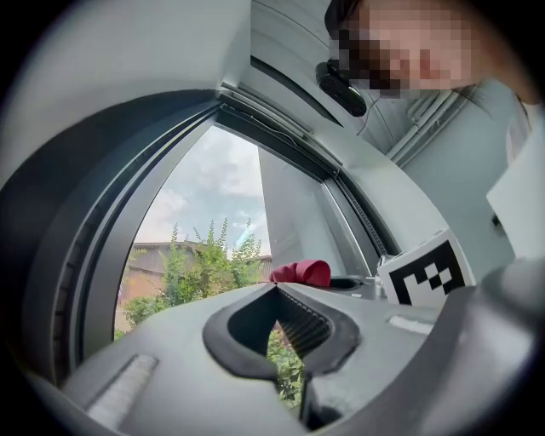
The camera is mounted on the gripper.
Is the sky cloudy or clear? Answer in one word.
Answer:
Cloudy
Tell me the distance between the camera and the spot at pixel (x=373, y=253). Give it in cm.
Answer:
41.8
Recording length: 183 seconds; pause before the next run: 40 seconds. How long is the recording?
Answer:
183 seconds
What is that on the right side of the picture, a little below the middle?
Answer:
It is a white square marker with a blocky black pattern.
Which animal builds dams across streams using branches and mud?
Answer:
The beaver
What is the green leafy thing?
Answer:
It is a bush or small tree growing outside.
